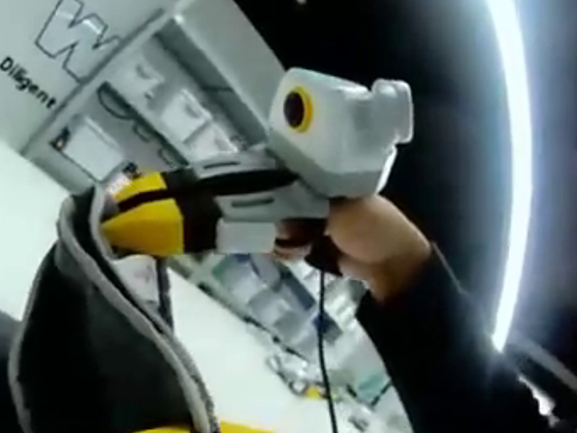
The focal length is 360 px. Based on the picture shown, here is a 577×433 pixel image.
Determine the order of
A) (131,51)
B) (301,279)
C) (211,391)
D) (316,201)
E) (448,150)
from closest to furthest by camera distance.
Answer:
(316,201) < (211,391) < (131,51) < (448,150) < (301,279)

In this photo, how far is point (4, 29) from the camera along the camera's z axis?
1632 mm

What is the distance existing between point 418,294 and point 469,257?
426.1cm

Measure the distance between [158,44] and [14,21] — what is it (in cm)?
109.2

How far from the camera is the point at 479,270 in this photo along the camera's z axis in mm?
4004

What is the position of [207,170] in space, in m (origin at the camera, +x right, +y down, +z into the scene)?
(-0.052, -0.031, 0.232)

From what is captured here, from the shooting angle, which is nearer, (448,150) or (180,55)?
(180,55)

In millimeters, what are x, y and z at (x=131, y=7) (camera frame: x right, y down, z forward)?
(-1040, -1614, 2191)

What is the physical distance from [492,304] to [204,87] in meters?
4.431

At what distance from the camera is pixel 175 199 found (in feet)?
0.664

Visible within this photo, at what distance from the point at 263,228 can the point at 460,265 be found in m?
4.661

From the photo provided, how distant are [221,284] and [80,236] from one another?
118.23 inches

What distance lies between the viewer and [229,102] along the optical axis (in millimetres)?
2637

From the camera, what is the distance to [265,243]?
228mm

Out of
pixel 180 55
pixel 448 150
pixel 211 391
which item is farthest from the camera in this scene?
pixel 448 150

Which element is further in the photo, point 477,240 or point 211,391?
point 477,240

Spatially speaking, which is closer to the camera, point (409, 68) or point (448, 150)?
point (409, 68)

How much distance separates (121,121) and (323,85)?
266.3 centimetres

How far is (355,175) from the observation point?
23.3 centimetres

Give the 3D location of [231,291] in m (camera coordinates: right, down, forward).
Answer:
(-0.495, 0.655, 3.098)

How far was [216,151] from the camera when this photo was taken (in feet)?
7.763

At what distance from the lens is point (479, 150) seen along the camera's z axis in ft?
8.719

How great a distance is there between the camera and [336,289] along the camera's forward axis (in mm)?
3869
